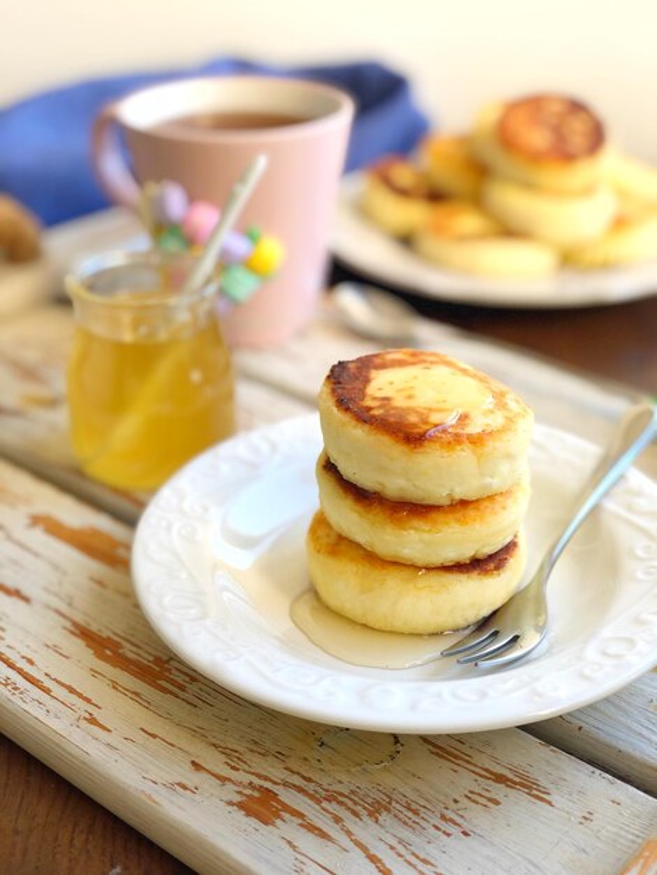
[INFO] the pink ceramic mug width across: 10.1 cm
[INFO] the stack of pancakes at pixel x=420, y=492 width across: 6.3 cm
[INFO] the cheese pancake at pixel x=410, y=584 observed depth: 51.1 cm
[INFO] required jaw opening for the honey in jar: 5.8 cm
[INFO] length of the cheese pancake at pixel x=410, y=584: 6.1 cm
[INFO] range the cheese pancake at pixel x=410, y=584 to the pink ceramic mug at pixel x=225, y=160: 25.3 cm
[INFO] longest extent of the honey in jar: 8.6 cm
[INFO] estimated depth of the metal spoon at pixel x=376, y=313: 76.7 cm
